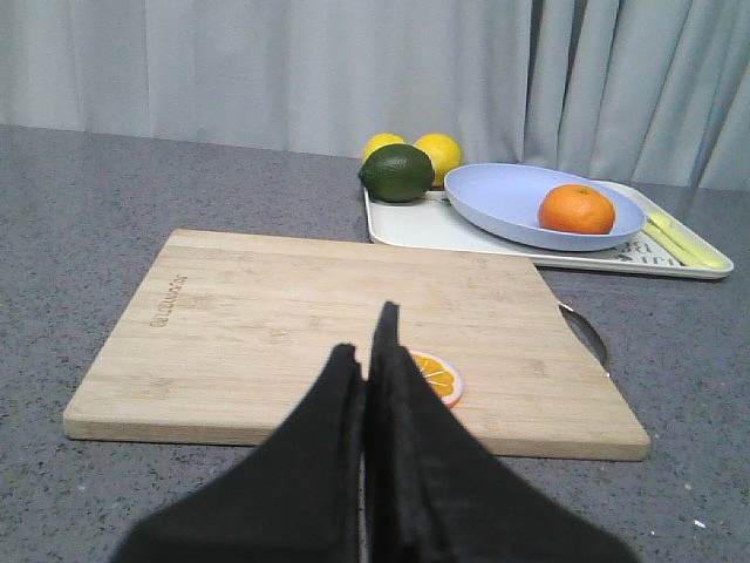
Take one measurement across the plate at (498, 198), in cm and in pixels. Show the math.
Physical size ≈ 21.6 cm
Opposite edges: (446, 188), (641, 227)
Apparent size = √((641 − 446)² + (227 − 188)²) = 199 px
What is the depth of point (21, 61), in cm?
75.0
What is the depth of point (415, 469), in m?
0.074
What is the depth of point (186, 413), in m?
0.316
